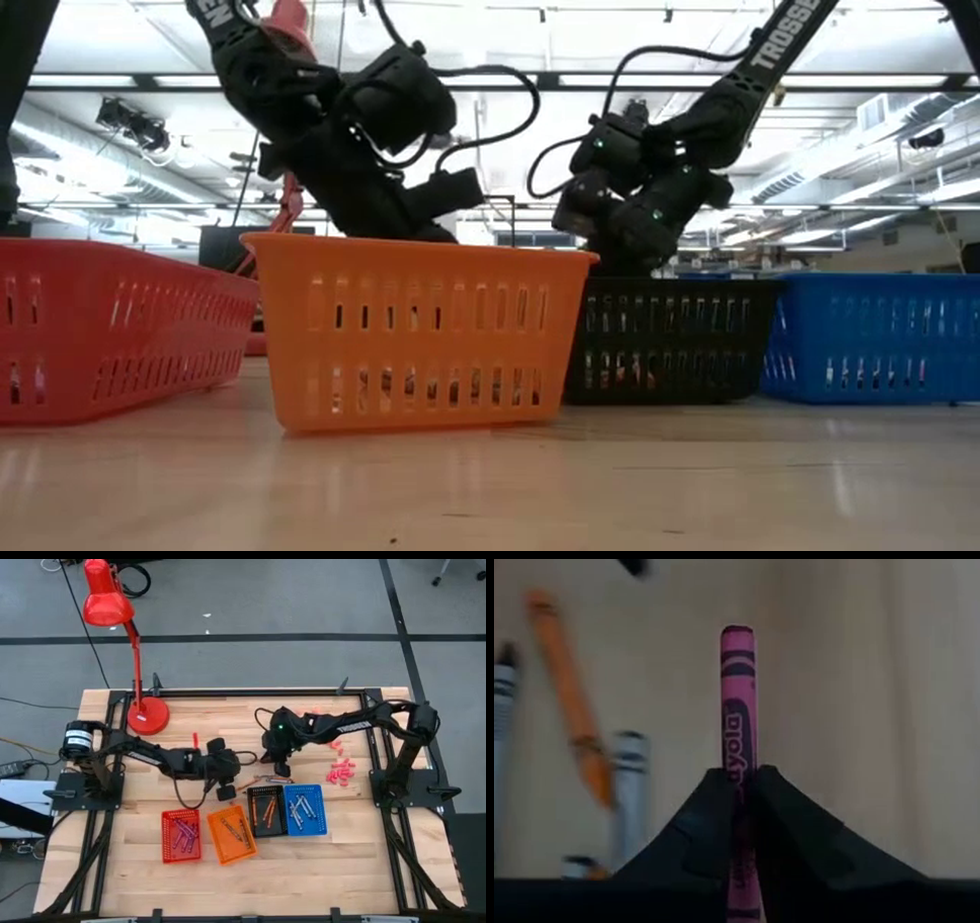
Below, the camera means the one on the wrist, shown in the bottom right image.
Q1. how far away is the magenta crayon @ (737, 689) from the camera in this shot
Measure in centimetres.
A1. 10.6cm

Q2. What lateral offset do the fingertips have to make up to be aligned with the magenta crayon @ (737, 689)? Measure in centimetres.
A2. left: 0.1cm

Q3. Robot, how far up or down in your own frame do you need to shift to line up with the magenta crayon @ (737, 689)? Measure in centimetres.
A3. up: 2.4cm

